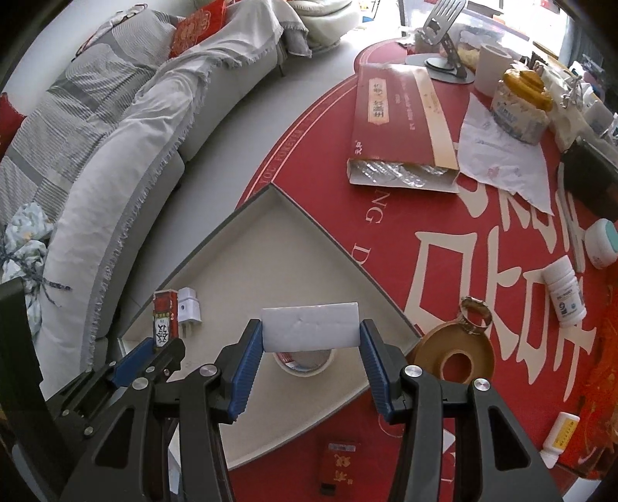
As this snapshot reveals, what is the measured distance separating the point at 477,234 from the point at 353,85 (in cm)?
31.7

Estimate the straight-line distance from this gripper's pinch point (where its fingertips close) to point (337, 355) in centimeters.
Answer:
8.4

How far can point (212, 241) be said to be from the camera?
0.245 metres

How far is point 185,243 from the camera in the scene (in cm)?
85.8

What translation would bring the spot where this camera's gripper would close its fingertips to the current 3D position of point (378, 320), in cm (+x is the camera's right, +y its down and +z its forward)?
(5.7, 1.1, 6.6)

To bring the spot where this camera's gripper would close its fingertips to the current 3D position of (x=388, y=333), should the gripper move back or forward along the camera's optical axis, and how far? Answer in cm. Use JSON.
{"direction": "forward", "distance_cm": 6.1}

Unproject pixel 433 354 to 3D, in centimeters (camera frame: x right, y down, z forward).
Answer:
(10.2, 7.5, 17.0)

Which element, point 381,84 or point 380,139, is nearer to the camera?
point 380,139

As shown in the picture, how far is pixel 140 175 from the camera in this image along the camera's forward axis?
1.927 ft

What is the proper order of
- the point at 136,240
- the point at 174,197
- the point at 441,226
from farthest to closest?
the point at 174,197 → the point at 136,240 → the point at 441,226

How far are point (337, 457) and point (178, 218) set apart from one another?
3.391ft

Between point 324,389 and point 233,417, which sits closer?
point 233,417

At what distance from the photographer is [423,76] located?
0.271m

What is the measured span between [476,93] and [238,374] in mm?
510

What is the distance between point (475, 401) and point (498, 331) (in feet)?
0.563

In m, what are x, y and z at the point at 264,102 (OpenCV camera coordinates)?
(-0.255, -0.885, 1.069)

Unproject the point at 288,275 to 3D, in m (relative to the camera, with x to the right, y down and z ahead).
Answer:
(-0.022, 0.010, 0.232)

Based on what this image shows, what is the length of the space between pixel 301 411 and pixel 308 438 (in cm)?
3.0

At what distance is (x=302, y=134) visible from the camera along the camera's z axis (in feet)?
0.986

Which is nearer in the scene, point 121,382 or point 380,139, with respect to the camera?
point 121,382

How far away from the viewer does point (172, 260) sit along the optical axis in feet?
2.777

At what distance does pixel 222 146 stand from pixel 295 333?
1.165 metres

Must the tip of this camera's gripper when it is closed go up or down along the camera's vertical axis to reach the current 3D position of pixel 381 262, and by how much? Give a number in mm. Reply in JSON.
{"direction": "up", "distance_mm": 38}

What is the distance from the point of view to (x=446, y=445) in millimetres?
141

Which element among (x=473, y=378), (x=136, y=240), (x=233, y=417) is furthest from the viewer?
(x=136, y=240)

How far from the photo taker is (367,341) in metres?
0.098

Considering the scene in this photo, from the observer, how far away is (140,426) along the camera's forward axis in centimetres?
4.2
